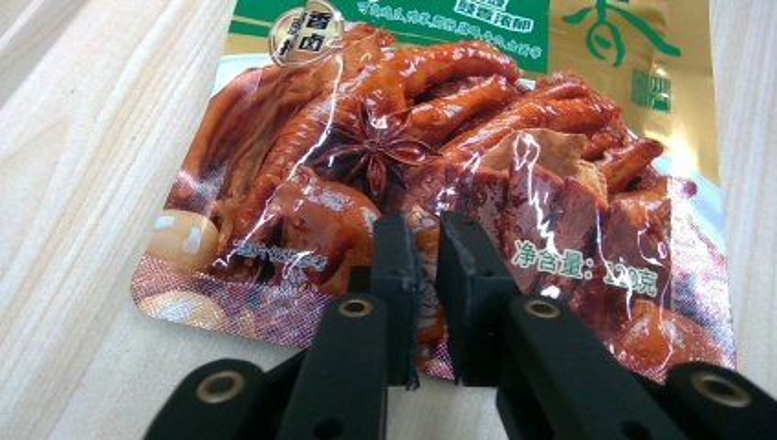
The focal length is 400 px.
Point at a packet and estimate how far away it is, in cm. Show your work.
Pixel: (514, 112)
Endpoints: (171, 190), (719, 190)
Apparent span = 719 − 171 = 548 px
Physical span ≈ 16.5 cm
Distance from the camera = focal length × physical span / apparent span = 400 × 16.5 / 548 = 12.0 cm
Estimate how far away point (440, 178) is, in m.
0.11
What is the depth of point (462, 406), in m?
0.11
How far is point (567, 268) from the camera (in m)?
0.11
